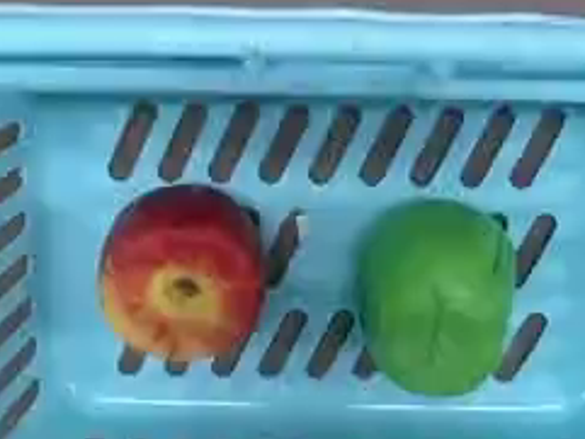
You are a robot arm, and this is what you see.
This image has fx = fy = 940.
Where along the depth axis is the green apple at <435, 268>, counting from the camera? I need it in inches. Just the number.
13.9
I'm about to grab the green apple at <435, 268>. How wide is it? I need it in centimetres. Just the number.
5.9
